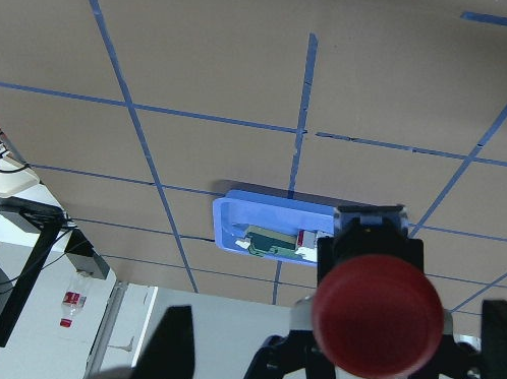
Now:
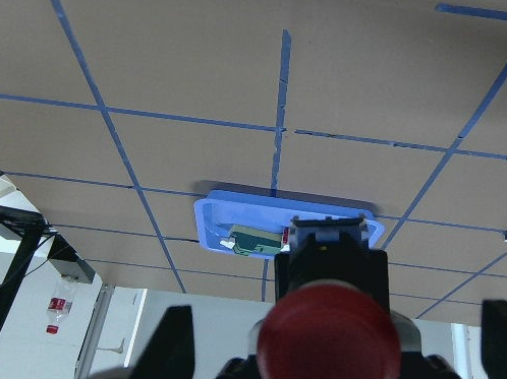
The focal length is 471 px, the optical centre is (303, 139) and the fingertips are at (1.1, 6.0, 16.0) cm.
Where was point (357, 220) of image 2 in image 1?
[398, 208]
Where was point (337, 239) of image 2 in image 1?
[380, 223]
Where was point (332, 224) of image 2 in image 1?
[374, 210]
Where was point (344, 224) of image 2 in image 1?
[386, 210]
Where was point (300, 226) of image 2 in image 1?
[344, 211]
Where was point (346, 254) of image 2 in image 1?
[389, 237]
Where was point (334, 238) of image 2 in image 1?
[377, 222]
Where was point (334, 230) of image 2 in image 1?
[376, 215]
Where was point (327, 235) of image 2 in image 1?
[370, 219]
